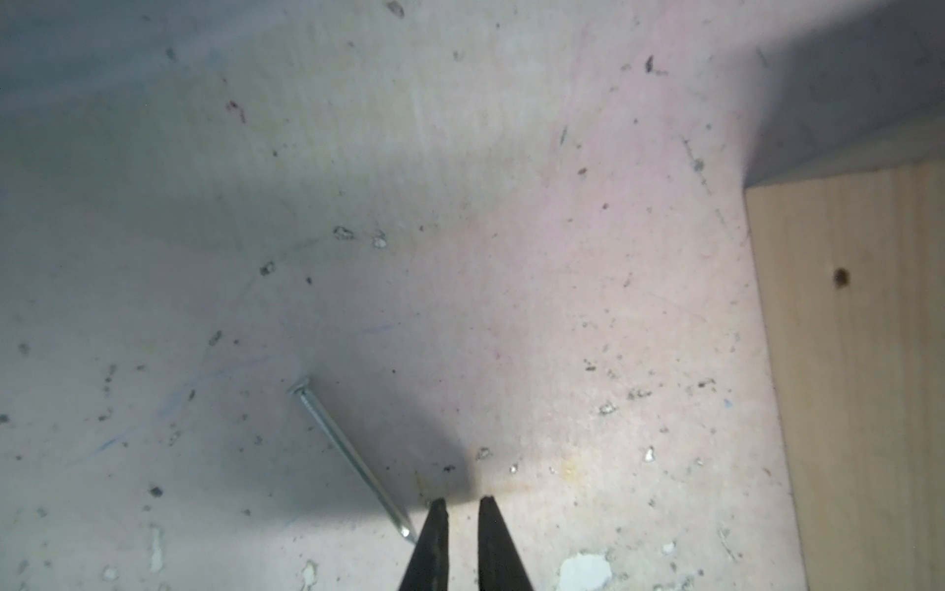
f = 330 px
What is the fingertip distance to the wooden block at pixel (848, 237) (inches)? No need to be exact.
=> It's 4 in.
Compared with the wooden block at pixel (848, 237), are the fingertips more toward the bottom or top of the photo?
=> The fingertips are nearer the bottom of the photo than the wooden block at pixel (848, 237).
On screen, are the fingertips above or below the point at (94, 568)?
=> In the camera image, the fingertips are above the point at (94, 568).
